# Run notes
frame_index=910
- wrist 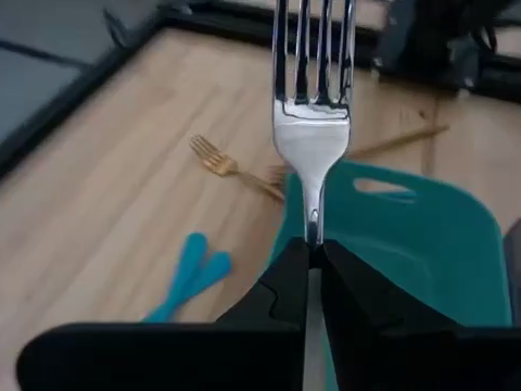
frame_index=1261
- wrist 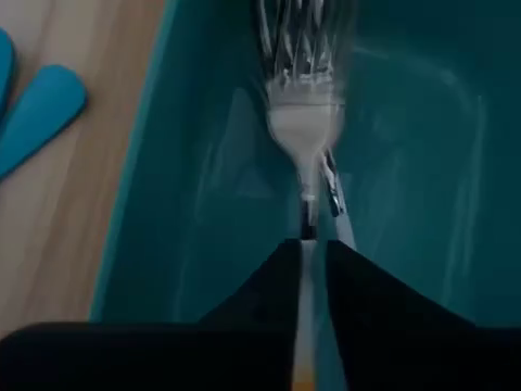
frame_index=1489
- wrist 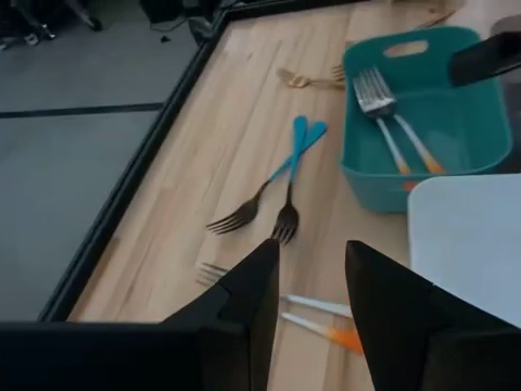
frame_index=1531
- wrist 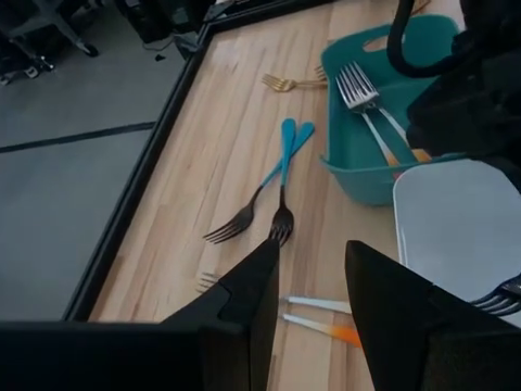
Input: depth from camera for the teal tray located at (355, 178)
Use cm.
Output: 31.3
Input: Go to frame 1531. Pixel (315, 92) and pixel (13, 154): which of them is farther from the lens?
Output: pixel (13, 154)
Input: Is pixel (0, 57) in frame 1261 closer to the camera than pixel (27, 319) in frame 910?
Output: Yes.
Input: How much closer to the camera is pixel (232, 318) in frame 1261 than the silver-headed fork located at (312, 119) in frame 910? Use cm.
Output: 5.2
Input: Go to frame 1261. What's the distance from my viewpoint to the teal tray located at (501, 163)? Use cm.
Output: 13.2
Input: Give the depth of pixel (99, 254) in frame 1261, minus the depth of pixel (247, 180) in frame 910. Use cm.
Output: -22.2
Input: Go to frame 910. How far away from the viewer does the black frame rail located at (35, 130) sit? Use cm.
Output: 39.4
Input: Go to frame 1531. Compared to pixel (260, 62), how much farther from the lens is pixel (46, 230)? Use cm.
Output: 145.0
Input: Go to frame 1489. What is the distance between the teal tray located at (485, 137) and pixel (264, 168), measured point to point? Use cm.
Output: 24.7
